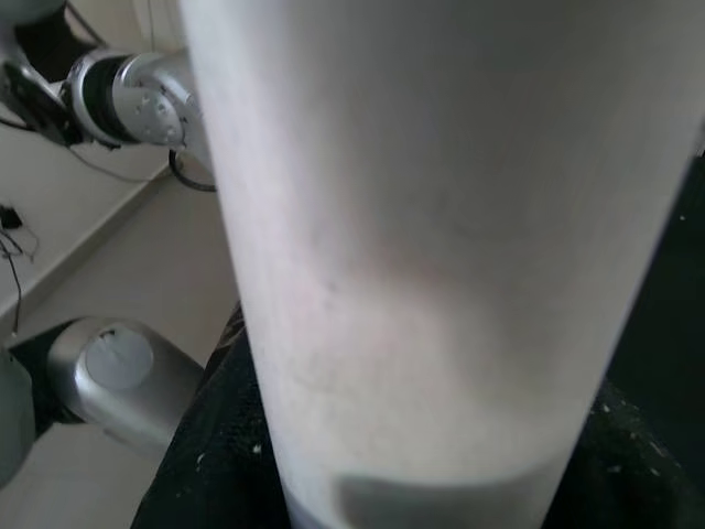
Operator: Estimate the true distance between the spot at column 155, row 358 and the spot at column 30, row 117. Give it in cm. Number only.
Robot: 22
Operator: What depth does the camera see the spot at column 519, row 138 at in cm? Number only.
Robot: 4
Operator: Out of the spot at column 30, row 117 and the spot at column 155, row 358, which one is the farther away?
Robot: spot at column 155, row 358
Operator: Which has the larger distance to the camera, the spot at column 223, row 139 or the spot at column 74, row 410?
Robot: spot at column 74, row 410
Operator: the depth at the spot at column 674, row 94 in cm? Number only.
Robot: 4
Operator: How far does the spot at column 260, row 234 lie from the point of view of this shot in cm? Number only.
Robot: 5
